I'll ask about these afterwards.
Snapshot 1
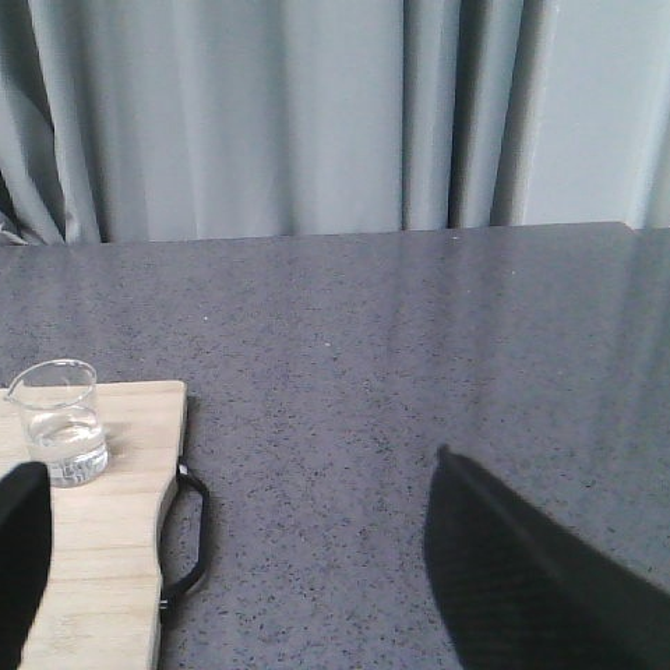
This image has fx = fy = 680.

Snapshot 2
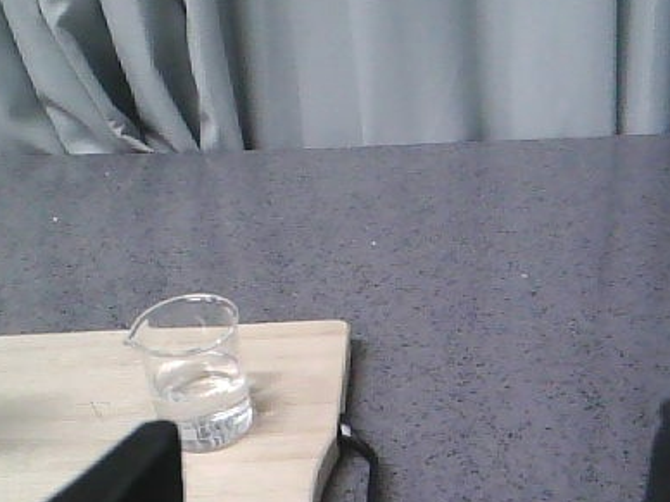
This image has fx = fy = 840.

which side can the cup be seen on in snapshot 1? Left
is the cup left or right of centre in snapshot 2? Left
